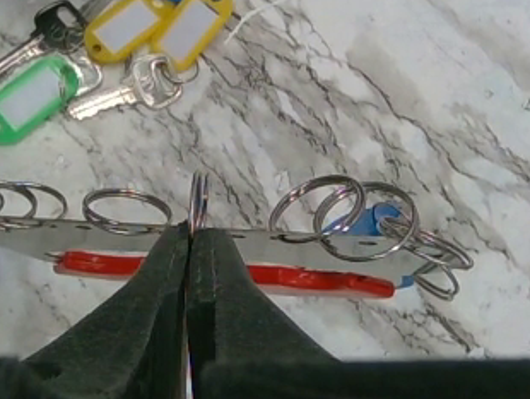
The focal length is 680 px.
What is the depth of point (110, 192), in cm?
29.3
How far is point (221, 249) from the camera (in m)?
0.126
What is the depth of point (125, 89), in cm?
30.6
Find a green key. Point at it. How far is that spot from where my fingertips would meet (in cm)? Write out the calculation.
Where the fingertips would meet: at (194, 238), depth: about 14.9 cm
Green key: at (41, 91), depth: about 29.6 cm
Ahead = object depth - fingertip depth = 29.6 - 14.9 = 14.7 cm
Right of the fingertips: about -7.4 cm
Down from the fingertips: about -4.6 cm
Straight-line distance = sqrt(ahead^2 + right^2 + down^2) = sqrt(14.7^2 + (-7.4)^2 + (-4.6)^2) = 17.1 cm
